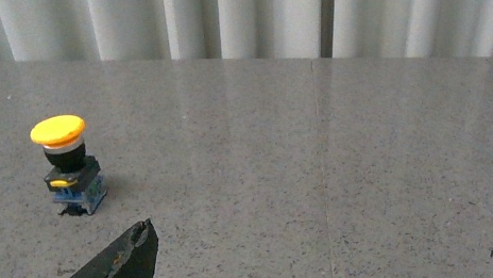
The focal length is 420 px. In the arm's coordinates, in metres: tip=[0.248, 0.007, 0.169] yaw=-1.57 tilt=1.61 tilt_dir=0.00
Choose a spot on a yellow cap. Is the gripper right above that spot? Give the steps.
Yellow cap: at (56, 131)
Spot straight below the gripper: below the image
Gap right in the image ≈ -0.177 m
Gap up in the image ≈ 0.199 m
Image right, in the arm's axes = (cos(yaw), sin(yaw)) = (cos(-1.57), sin(-1.57)) = (0.001, -1.000)
Image up, in the arm's axes = (-sin(yaw), cos(yaw)) = (1.000, 0.001)
Move = gap right × image right + gap up × image up = -0.177 × (0.001, -1.000) + 0.199 × (1.000, 0.001) = (0.199, 0.177) m
Target = tip + move = (0.248, 0.007) + (0.199, 0.177) = (0.447, 0.184) m
Distance to move = √(0.199² + 0.177²) = 0.266 m
Lined up (within 0.02 m)? 0.266 ≥ 0.02, so no
